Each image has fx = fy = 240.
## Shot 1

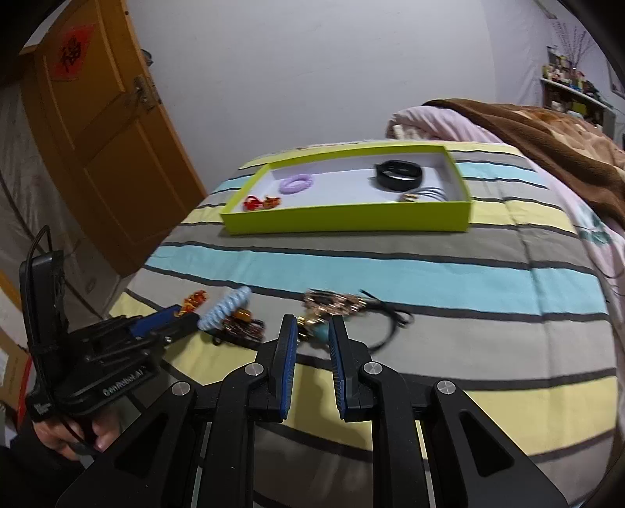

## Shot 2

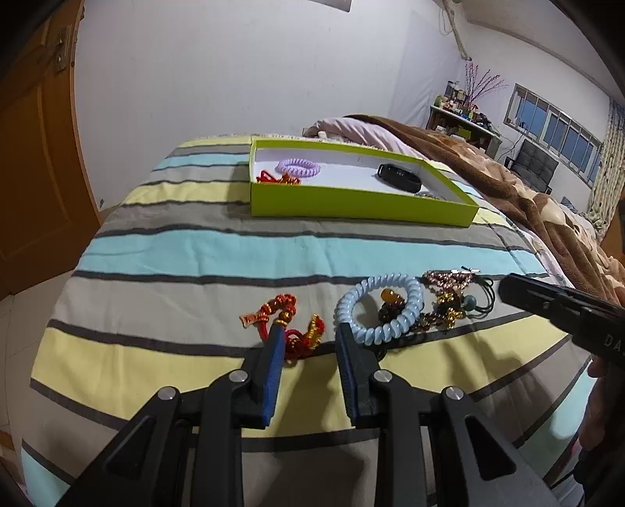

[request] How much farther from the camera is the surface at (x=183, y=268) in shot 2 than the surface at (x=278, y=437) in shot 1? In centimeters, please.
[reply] 3.7 cm
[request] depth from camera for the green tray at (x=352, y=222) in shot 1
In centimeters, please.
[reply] 22.9 cm
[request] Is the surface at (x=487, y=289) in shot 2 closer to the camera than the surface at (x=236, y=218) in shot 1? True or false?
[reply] True
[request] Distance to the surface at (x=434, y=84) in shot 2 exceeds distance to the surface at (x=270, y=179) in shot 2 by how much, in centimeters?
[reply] 134.8 cm
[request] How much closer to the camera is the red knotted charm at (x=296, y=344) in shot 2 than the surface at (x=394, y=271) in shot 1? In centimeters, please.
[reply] 6.7 cm
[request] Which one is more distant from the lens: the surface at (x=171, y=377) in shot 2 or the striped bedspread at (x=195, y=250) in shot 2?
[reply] The striped bedspread at (x=195, y=250) in shot 2
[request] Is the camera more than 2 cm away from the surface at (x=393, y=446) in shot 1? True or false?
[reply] True
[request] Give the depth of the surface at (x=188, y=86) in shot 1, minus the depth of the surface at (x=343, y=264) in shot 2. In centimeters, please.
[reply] 73.7 cm
